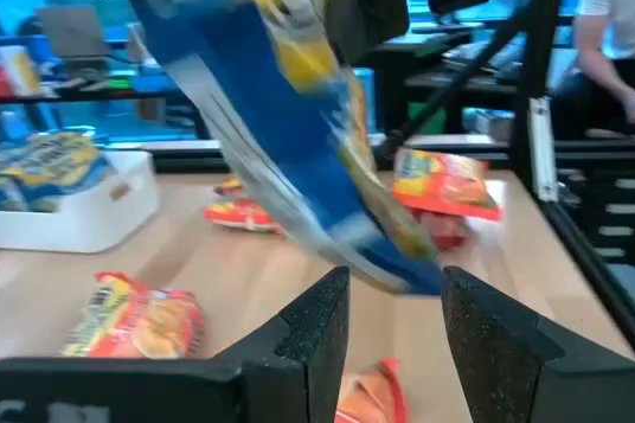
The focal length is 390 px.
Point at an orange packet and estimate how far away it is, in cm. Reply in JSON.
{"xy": [438, 185], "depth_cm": 40.8}
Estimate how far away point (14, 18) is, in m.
2.465
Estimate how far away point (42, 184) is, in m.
0.448
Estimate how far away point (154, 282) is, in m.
0.405
